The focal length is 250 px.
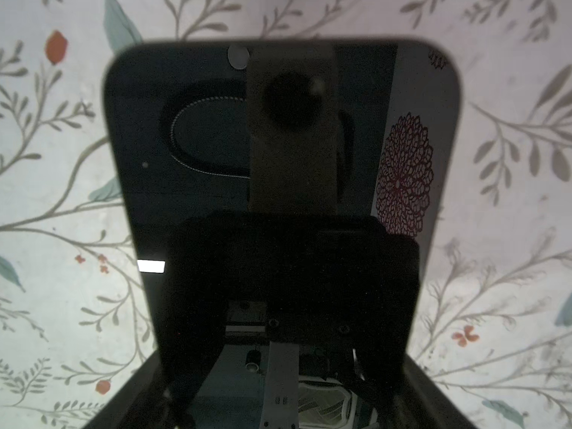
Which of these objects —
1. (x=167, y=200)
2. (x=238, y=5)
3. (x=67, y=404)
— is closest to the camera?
(x=238, y=5)

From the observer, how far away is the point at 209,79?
8.7 centimetres

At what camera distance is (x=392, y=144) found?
95mm

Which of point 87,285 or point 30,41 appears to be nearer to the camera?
point 30,41

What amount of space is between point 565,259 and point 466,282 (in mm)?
41

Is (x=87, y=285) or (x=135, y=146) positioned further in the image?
(x=87, y=285)

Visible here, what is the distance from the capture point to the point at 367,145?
95mm

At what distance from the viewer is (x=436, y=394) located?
6.5cm

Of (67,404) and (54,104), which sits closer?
(54,104)

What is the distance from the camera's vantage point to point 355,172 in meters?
0.099

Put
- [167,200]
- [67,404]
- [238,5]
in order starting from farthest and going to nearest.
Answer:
1. [67,404]
2. [167,200]
3. [238,5]

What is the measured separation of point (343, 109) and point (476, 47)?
0.150 feet

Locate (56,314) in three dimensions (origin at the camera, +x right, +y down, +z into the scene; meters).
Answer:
(-0.111, 0.045, 0.121)

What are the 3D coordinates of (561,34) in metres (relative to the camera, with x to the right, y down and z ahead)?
(0.089, -0.055, 0.082)

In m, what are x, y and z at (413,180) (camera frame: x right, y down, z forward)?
(0.049, -0.013, 0.099)

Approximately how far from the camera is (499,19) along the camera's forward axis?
8.1cm

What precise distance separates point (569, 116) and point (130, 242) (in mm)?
174

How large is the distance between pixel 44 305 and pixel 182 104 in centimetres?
11.3

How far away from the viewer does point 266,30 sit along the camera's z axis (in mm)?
80

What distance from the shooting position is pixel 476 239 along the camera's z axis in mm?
108

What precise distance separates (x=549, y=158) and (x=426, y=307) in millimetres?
73

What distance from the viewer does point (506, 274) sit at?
4.50 inches

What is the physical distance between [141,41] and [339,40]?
6.5 centimetres
